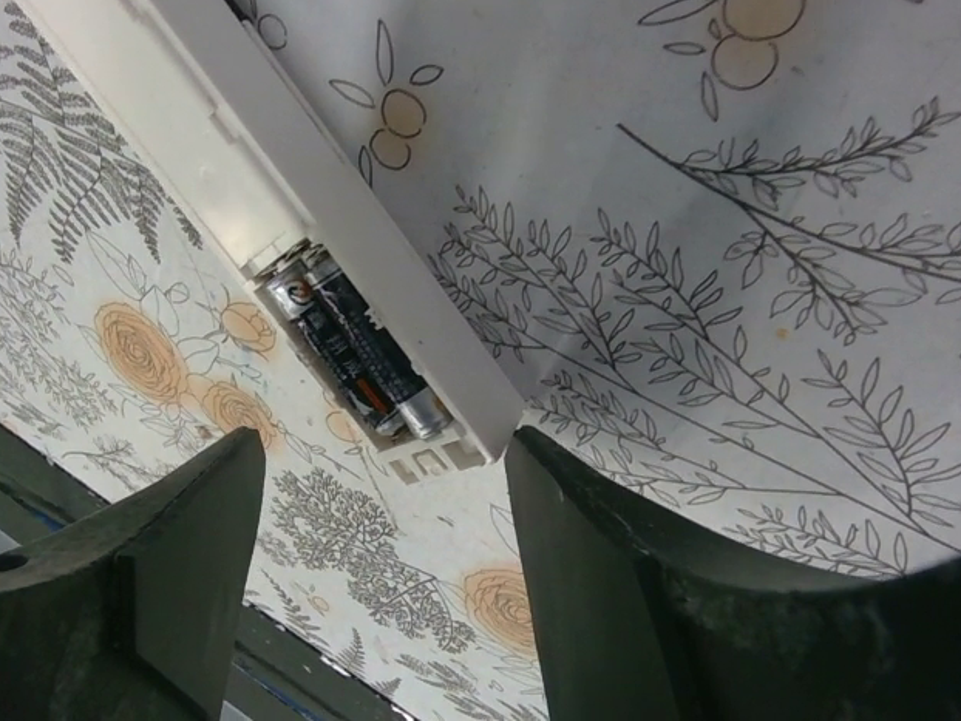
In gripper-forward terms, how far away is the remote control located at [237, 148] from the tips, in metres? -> approximately 0.025 metres
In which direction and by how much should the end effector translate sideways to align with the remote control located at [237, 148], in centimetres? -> 2.7 centimetres to the left
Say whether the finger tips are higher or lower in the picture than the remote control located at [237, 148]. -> lower
